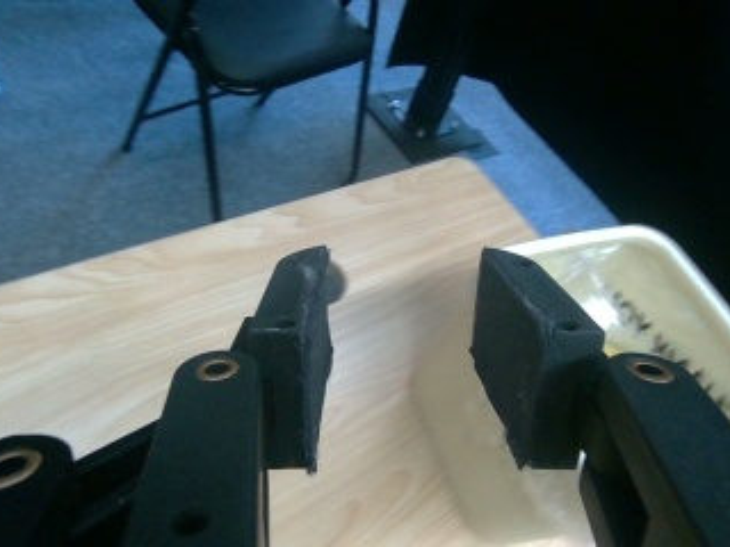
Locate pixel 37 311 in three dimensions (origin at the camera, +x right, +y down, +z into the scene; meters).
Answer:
(-0.231, 0.027, 0.344)

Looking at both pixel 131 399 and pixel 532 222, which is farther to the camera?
pixel 532 222

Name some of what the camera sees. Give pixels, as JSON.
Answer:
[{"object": "clear printed lid", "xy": [662, 317]}]

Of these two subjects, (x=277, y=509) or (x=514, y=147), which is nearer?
(x=277, y=509)

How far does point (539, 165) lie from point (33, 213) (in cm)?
139.2

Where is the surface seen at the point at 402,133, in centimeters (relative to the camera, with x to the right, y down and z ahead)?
(11.2, -42.0, 148.3)

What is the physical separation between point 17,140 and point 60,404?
1129mm

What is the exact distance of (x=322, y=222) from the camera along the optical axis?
457 mm

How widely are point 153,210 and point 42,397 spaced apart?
90.8 cm

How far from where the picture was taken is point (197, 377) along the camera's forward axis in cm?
6.9

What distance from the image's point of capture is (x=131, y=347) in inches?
13.66

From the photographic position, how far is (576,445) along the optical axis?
0.265ft

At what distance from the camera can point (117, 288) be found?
36.9cm

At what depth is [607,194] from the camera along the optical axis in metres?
1.108

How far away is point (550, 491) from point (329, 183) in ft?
3.703

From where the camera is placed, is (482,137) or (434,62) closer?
(434,62)

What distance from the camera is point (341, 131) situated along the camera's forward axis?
1.448 meters

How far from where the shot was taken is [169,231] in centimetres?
112.6
